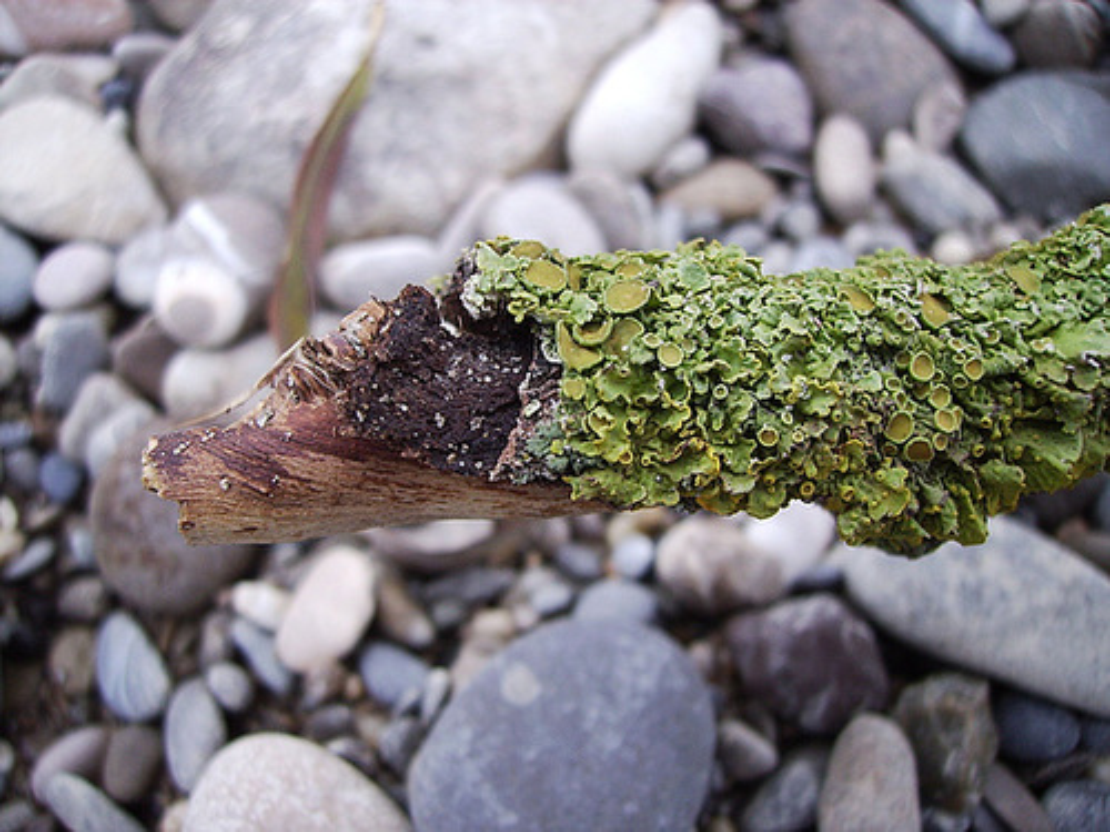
[request] In this picture, how far from the camera is the pebble at (152,542)?
[reply] About 0.143 metres.
[request] In this picture, how far from the camera is the white pebble at (327,611)?
[reply] About 0.142 metres.
[request] In this picture, how far from the camera is the dark grey stone at (809,662)?
[reply] About 0.132 metres.
[request] In this picture, how far from the camera is point (154,573)?
[reply] About 0.144 metres.
